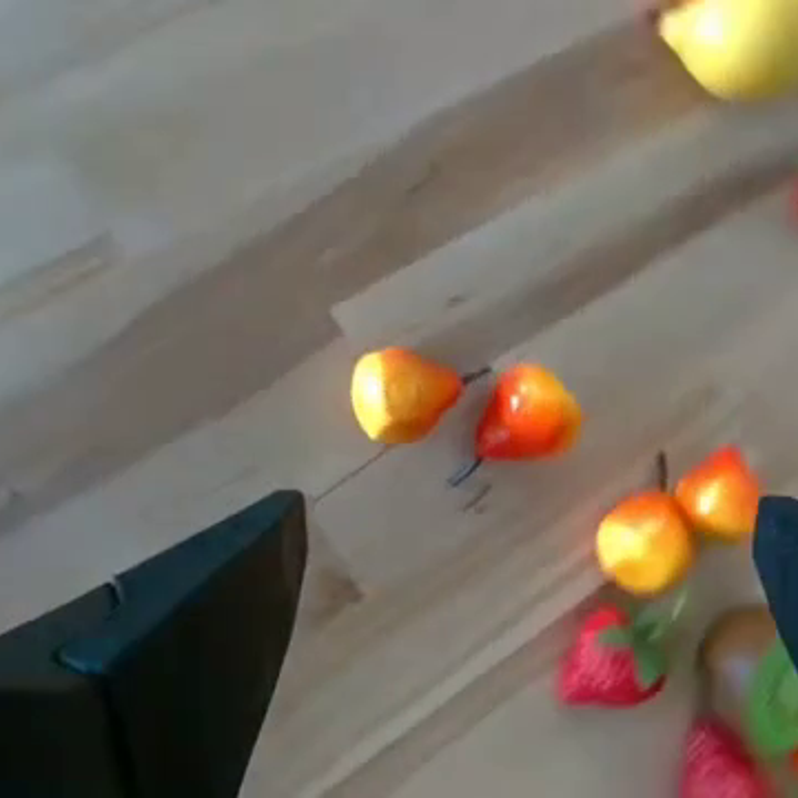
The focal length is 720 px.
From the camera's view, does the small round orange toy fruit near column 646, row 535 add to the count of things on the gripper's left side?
no

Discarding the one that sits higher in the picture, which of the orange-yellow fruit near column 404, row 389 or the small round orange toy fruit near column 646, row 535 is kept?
the small round orange toy fruit

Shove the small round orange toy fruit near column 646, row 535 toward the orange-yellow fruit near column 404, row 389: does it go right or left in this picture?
left

